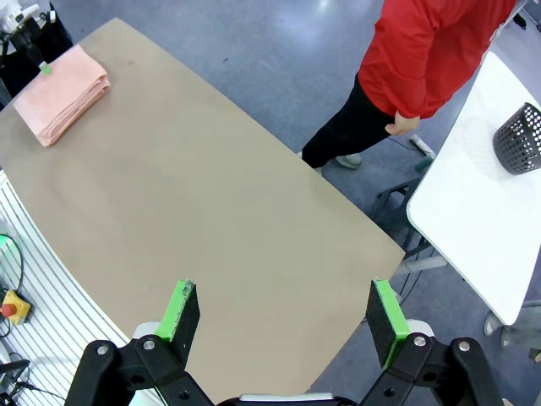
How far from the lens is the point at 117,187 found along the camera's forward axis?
26.64 inches

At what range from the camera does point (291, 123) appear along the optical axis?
71.66 inches

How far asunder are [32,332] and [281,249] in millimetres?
786

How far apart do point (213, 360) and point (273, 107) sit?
156.5 centimetres

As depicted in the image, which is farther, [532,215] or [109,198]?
[532,215]

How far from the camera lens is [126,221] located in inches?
25.97

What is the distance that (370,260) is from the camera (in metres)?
0.730

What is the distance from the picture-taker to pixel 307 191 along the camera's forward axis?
2.463 ft

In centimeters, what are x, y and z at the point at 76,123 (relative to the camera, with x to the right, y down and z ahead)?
(-53.7, -23.4, 70.3)

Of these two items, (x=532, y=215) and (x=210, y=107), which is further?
(x=532, y=215)

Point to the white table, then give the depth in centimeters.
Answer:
[473, 194], 85.3 centimeters

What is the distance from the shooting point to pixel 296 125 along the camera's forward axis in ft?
5.983

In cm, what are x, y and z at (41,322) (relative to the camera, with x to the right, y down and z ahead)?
(-67.2, 33.4, 67.1)

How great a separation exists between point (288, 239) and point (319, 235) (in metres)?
0.076

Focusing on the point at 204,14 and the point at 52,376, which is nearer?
the point at 52,376

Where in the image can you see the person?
(423, 60)

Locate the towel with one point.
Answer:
(65, 92)

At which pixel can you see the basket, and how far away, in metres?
(521, 139), 0.761 metres

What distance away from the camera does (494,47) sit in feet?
8.183

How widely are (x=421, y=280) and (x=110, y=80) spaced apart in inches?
74.91

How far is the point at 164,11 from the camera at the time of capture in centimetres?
196.5
